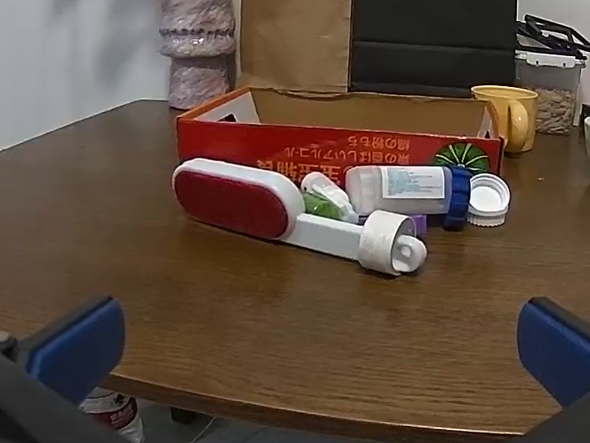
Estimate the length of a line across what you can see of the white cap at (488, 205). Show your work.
True size ≈ 4.9 cm
Opposite edges: (487, 226), (492, 174)
Size in the image = √((492 − 487)² + (226 − 174)²) = 52 px
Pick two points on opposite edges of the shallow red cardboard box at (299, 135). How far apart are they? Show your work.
True size ≈ 32.6 cm
Opposite edges: (177, 130), (501, 145)
Size in the image = √((501 − 177)² + (145 − 130)²) = 324 px
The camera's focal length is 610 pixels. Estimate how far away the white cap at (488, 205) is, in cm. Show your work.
Depth = focal length × true size / size in the image = 610 × 4.9 / 52 = 57.5 cm
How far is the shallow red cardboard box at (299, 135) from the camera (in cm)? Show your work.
Depth = focal length × true size / size in the image = 610 × 32.6 / 324 = 61.4 cm
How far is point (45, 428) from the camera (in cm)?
6.3
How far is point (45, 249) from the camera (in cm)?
46.8
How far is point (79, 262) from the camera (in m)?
0.447
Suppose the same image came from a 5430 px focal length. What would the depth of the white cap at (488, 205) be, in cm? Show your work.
Depth = focal length × true size / size in the image = 5430 × 4.9 / 52 = 511.7 cm
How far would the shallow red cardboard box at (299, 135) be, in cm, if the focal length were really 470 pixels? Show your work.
Depth = focal length × true size / size in the image = 470 × 32.6 / 324 = 47.3 cm
